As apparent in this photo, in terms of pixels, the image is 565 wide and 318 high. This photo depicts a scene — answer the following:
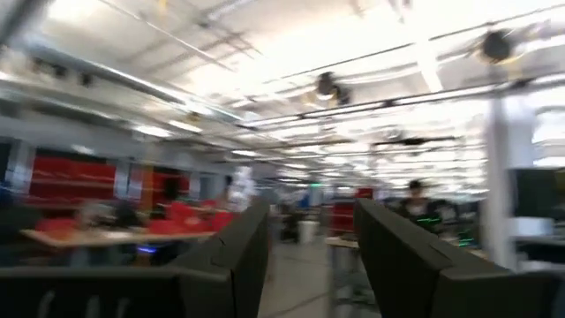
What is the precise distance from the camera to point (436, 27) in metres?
2.900

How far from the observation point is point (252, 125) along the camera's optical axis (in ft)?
16.577

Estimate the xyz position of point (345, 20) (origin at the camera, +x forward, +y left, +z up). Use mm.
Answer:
(2946, -643, 1448)

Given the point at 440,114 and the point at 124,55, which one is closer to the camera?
the point at 124,55

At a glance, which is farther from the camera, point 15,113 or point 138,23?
point 15,113

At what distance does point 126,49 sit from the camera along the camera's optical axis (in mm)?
3450

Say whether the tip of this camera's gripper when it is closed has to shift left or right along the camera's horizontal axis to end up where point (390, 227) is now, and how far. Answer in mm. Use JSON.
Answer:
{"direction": "right", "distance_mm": 19}

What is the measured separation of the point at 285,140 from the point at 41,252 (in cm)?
373.1

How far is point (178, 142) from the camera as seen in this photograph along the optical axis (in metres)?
5.071

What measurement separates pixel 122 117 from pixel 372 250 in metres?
5.005

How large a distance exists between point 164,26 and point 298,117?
7.779 ft

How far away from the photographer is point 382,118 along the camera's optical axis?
4.619 m

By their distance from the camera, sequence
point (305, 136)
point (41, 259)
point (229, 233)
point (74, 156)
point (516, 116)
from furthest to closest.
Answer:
point (305, 136)
point (74, 156)
point (516, 116)
point (41, 259)
point (229, 233)

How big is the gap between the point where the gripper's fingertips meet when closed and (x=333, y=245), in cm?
248.6

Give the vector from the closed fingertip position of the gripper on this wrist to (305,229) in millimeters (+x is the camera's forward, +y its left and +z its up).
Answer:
(5148, -384, -1241)

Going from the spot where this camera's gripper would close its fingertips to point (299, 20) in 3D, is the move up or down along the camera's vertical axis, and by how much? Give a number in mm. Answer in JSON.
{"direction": "up", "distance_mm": 1487}

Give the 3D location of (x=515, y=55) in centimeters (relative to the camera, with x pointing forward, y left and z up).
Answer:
(295.6, -242.0, 110.1)

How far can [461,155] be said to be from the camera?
14.714 ft

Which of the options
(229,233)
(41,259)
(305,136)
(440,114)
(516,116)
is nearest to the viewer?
(229,233)

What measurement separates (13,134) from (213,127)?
2.685 metres

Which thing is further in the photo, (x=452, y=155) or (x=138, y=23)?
(x=452, y=155)

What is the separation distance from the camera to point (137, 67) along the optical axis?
3845 millimetres

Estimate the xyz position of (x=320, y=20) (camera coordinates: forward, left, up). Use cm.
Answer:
(296.5, -38.9, 145.6)

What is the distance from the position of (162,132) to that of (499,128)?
490.1 cm

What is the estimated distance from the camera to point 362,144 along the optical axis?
16.495 feet

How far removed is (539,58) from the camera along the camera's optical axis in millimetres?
3158

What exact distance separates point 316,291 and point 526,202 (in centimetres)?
238.5
